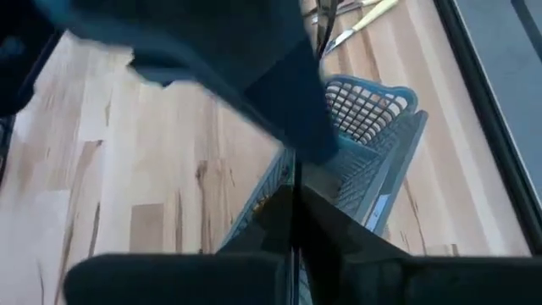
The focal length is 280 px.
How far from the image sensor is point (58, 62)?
45.2cm

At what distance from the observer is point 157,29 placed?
6.7cm

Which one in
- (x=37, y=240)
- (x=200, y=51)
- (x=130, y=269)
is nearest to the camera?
(x=130, y=269)

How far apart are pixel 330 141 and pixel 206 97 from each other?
37.7cm

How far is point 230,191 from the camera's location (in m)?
0.387

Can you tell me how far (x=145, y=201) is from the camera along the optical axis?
1.247 ft

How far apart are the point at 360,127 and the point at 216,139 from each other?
0.680 ft

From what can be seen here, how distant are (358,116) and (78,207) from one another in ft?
1.277

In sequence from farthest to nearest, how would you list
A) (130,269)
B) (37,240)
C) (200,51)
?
(37,240)
(200,51)
(130,269)

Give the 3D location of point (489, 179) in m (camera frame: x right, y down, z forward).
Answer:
(0.323, 0.043, 0.401)

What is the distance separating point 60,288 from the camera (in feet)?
1.121

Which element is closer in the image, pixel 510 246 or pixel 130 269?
pixel 130 269

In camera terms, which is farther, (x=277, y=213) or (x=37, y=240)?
(x=37, y=240)

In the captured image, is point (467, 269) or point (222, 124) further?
point (222, 124)

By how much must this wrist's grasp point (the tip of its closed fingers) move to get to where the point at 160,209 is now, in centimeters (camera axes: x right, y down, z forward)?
(-16.0, 6.4, 26.7)

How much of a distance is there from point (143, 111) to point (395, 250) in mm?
436

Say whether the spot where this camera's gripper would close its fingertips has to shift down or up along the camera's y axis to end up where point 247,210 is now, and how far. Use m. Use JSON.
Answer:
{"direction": "down", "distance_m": 0.037}

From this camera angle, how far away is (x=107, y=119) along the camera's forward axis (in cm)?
42.0

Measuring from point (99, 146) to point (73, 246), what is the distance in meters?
0.141

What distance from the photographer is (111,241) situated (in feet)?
1.185

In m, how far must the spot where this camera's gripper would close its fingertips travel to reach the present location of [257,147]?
0.303

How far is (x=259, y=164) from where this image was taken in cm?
40.1

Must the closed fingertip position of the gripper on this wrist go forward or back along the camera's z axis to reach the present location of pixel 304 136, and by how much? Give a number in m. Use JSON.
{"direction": "back", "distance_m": 0.024}

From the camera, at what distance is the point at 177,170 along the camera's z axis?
39.6cm

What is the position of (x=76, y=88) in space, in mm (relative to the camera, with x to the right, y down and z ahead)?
(-309, -98, 436)

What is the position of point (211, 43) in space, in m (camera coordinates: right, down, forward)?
(-0.015, -0.027, 0.069)

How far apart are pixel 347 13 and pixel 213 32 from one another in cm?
50.8
